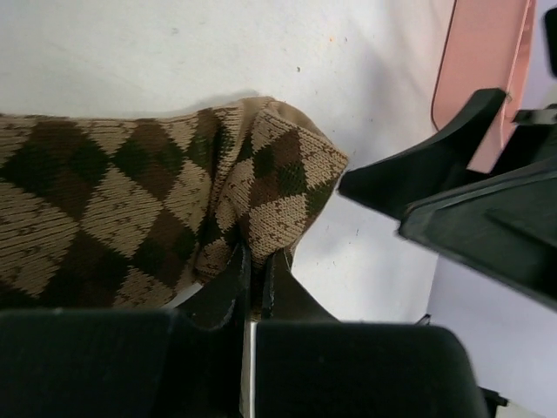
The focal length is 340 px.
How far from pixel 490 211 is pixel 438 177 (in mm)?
81

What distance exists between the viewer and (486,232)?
0.447 feet

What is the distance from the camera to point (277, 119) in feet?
0.462

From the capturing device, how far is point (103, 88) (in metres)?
0.117

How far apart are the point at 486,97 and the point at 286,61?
127 mm

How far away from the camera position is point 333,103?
0.797 ft

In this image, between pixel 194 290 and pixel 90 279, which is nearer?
pixel 90 279

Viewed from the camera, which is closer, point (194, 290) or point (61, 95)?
point (61, 95)

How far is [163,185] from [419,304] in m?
0.597

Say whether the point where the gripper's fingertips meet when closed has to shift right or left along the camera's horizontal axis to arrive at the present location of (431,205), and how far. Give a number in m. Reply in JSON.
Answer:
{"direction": "right", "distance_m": 0.065}

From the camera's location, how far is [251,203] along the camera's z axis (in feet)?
0.460

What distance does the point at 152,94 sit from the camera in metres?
0.132

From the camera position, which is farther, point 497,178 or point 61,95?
point 497,178

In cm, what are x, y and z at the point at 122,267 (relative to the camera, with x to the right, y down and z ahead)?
(-5.5, 2.0, 12.0)

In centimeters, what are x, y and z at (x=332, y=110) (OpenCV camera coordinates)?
(3.9, -7.2, 24.3)

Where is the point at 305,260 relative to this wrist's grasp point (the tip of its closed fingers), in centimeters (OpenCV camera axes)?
(2.7, 1.9, 10.1)

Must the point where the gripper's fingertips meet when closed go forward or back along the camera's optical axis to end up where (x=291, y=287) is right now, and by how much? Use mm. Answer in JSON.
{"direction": "back", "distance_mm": 54}

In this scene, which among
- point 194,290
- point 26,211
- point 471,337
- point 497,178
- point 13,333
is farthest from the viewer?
point 471,337

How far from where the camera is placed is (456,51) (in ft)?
1.425

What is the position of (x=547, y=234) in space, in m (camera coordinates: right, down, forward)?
(0.111, 0.010, 0.137)

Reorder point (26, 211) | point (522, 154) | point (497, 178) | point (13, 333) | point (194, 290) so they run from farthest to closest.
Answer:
point (522, 154) > point (194, 290) > point (497, 178) > point (26, 211) > point (13, 333)

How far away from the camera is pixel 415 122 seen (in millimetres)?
398

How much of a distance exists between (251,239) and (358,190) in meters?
0.091

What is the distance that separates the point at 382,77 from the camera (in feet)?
0.990

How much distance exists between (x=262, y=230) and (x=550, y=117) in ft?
0.595

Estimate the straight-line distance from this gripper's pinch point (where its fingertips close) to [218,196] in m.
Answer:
0.031

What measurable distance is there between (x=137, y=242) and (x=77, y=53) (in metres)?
0.065
